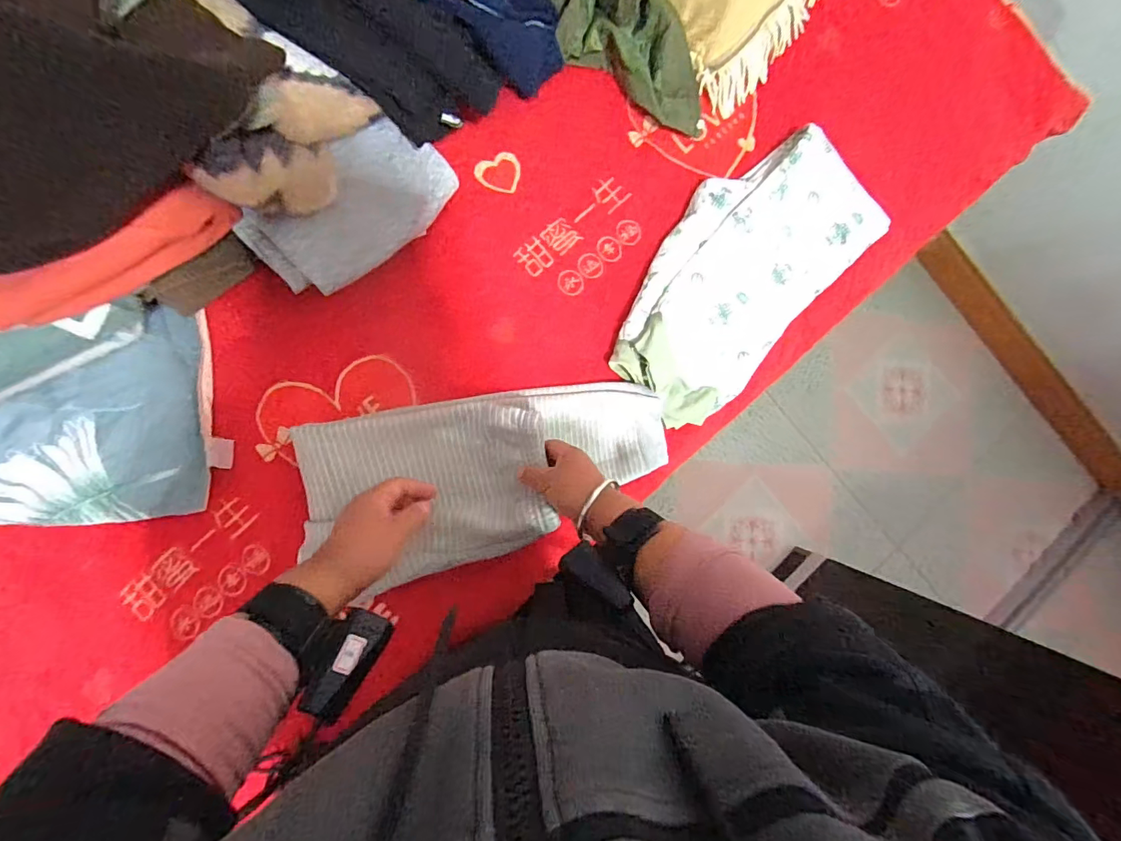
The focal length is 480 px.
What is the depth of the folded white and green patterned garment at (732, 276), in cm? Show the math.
Opposite edges: (832, 144), (621, 378)
Real size ≈ 39.1 cm
Size in pixels = √((832 - 621)² + (378 - 144)²) = 315 px
Distance = focal length · real size / size in pixels = 480 · 39.1 / 315 = 59.6 cm
